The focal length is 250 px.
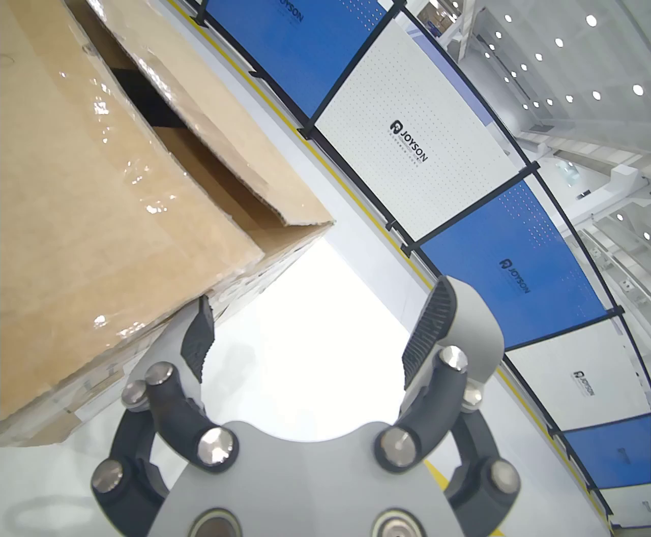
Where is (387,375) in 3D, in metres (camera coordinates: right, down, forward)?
(0.122, 0.184, 0.427)

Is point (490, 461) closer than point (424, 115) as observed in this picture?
Yes

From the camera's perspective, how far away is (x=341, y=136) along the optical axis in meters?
2.168

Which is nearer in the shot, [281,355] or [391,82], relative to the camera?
[281,355]

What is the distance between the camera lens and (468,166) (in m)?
1.885

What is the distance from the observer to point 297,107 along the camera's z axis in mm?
2185

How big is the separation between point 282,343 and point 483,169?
7.295 ft

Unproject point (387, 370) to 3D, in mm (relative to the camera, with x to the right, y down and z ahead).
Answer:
(124, 179, 433)

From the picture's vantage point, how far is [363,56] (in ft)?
5.818

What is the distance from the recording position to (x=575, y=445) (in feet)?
8.130

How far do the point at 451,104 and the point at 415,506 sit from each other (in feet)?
7.601

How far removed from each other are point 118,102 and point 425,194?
2.347 meters

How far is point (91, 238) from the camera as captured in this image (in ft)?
0.312

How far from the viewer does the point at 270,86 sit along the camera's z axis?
7.140ft

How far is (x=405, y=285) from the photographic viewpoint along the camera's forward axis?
2.031 m

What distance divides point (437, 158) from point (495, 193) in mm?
540

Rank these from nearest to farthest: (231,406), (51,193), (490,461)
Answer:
(490,461) → (51,193) → (231,406)

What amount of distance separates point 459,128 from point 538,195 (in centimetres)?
78.7

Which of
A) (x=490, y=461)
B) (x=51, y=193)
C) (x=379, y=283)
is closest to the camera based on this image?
(x=490, y=461)

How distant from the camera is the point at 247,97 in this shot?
1.903 meters

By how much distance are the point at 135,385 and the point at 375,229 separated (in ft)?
7.203

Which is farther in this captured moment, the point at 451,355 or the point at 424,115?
the point at 424,115

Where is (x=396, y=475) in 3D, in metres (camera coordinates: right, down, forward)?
(0.019, 0.050, 0.058)
